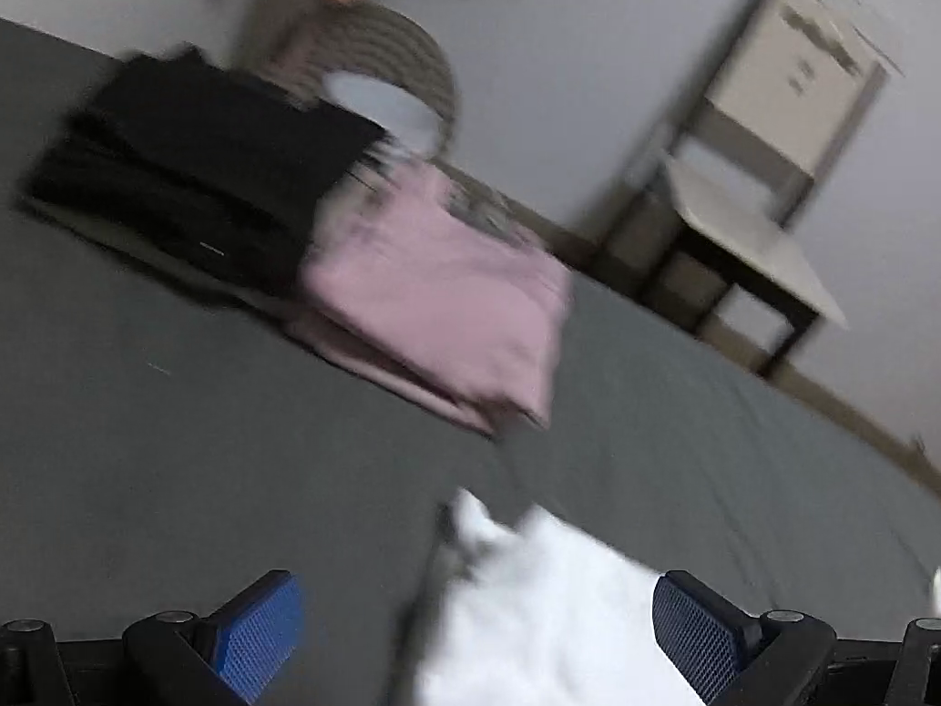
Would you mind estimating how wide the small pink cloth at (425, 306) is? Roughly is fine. ~14 centimetres
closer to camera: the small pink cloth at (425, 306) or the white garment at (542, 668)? the white garment
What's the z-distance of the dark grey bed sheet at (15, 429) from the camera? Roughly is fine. ~24 centimetres
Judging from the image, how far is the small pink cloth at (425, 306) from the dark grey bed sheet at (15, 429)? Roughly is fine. ~21 centimetres
